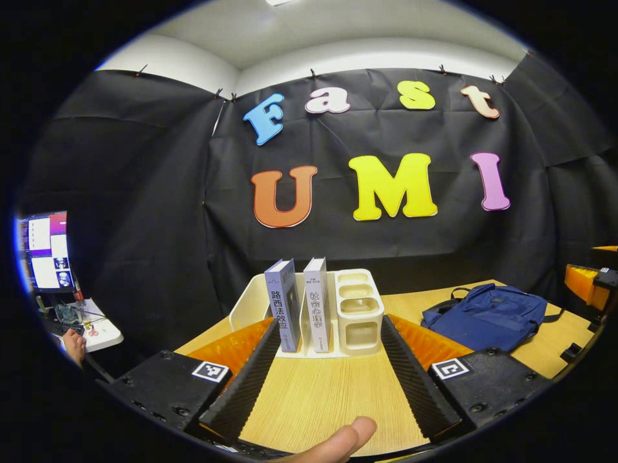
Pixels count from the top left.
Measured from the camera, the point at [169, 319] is 68.1 cm away.
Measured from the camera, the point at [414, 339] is 9.4 cm away.
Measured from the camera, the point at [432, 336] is 9.1 cm away.
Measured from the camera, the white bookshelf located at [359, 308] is 42.7 cm away.
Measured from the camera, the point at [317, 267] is 41.6 cm away.
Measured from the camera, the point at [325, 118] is 81.6 cm away.
